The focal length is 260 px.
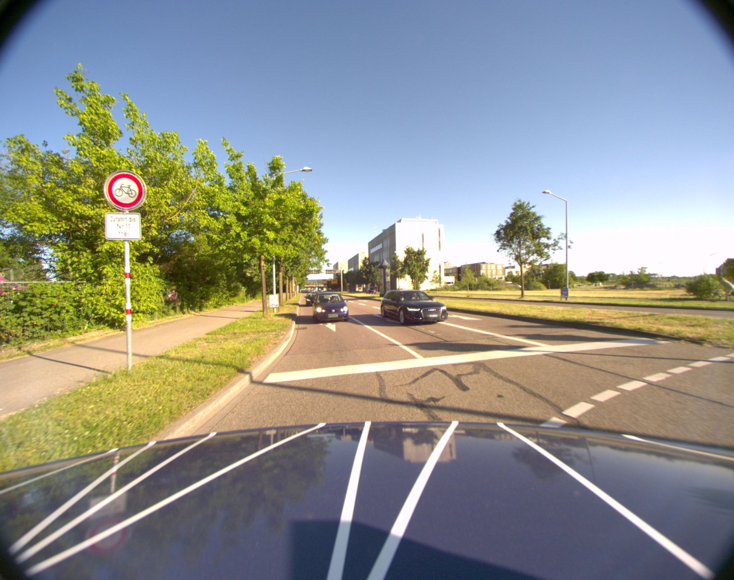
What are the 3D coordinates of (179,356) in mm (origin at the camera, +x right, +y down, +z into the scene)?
(-4621, 1560, 6290)

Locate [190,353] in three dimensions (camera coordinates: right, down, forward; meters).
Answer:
(-4.63, 1.57, 6.71)

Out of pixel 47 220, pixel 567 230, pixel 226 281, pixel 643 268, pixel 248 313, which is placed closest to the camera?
pixel 47 220

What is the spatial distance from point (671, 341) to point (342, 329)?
967cm

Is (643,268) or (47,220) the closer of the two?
(47,220)

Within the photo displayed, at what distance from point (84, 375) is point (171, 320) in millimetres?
9098

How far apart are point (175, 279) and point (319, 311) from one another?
9.47m

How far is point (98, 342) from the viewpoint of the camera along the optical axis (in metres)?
8.26

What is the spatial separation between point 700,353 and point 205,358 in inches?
433

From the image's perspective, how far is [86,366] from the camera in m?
5.74

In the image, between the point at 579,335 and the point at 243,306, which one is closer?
the point at 579,335

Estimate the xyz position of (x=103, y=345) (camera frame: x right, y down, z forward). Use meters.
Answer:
(-8.13, 1.61, 7.90)

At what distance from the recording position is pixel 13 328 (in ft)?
24.5

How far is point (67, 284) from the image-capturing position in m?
10.2

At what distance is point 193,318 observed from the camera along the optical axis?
49.0 ft

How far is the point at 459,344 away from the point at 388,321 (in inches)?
227

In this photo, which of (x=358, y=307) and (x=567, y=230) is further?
(x=567, y=230)

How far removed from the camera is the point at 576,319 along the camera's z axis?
10.2 metres

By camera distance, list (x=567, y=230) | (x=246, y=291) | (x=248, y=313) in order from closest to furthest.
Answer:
(x=248, y=313) → (x=567, y=230) → (x=246, y=291)

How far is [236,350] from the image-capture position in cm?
671

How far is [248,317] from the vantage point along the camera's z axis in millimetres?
15224

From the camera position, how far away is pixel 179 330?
10756mm

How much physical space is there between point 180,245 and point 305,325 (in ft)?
23.5
